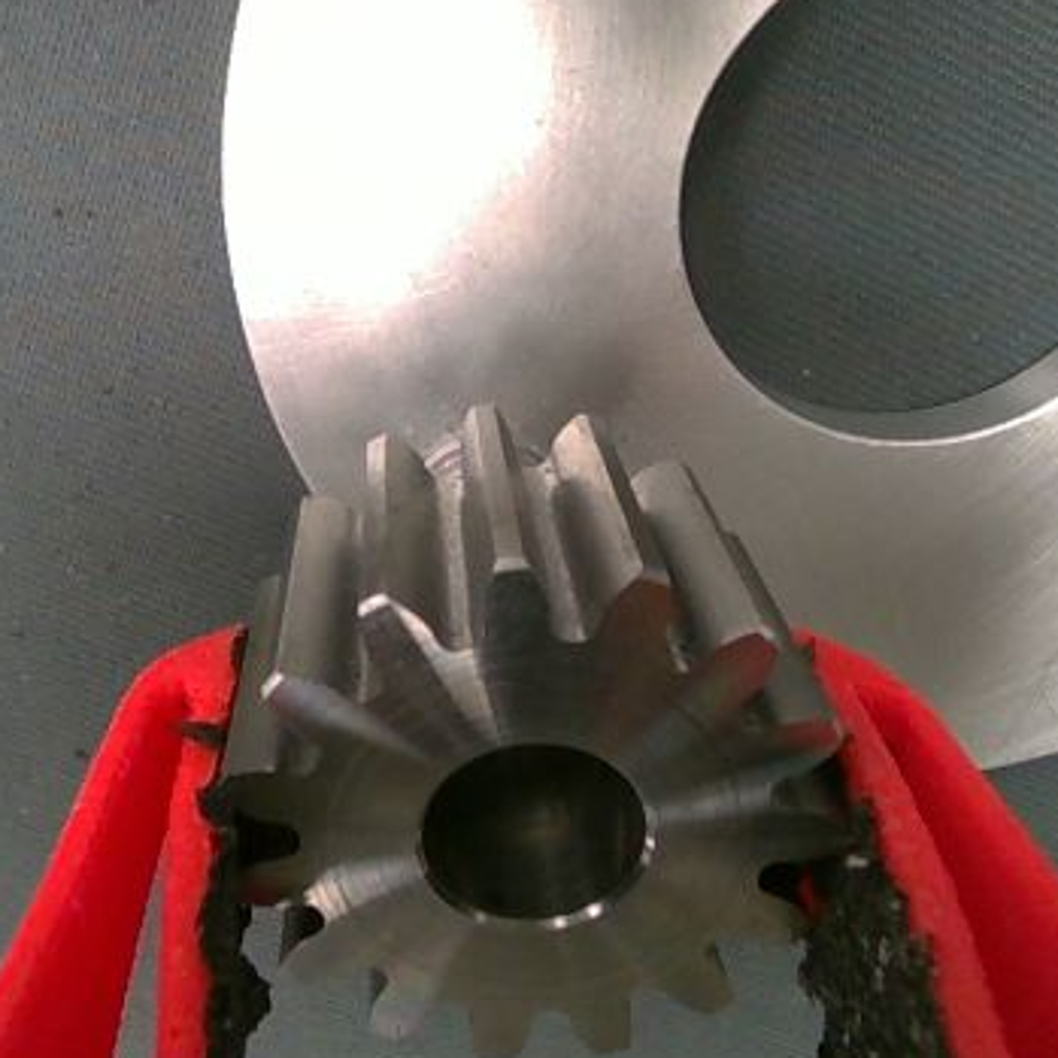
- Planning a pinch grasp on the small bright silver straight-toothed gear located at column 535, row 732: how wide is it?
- Approximately 3.9 centimetres
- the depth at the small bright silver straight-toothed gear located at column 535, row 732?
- Approximately 7.5 centimetres
